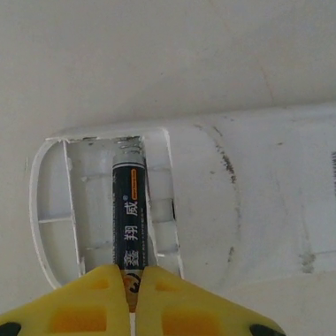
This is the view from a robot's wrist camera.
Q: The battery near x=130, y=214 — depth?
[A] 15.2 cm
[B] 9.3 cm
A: B
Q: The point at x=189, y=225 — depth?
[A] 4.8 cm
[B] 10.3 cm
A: B
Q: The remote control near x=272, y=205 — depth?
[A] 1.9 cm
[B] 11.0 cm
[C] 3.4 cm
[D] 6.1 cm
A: B
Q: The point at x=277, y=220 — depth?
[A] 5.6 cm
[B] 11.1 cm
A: B
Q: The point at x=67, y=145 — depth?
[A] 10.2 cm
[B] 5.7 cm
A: A
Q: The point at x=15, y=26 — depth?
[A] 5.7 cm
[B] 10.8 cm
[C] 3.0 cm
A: B
